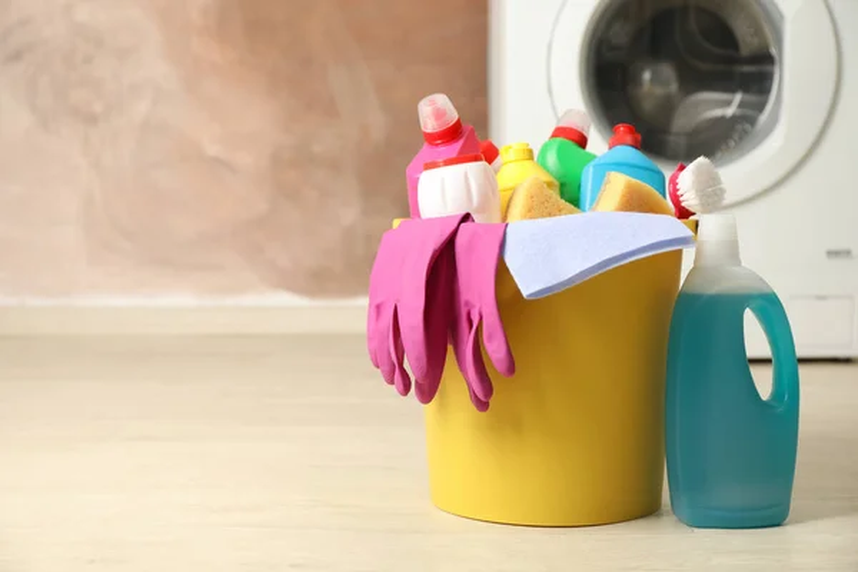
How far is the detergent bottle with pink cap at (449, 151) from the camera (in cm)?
199.1
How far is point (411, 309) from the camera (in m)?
1.928
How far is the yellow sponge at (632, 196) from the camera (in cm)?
195.3
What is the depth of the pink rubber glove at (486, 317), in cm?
190.6
